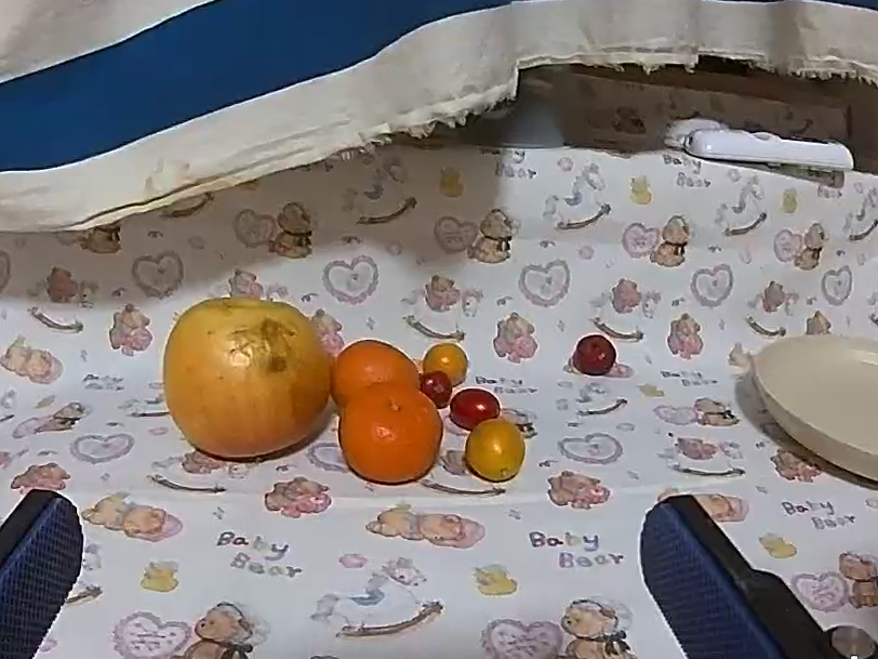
Query: Am I right that the big yellow-orange round fruit at (242, 365) is wider than 0.11 m?
Result: no
Query: please estimate depth for the cream plate
Tell me briefly.
Result: The cream plate sits about 0.33 m away.
Query: Give the depth of the big yellow-orange round fruit at (242, 365) relative to the camera. Tell me briefly.
Result: 0.30 m or so.
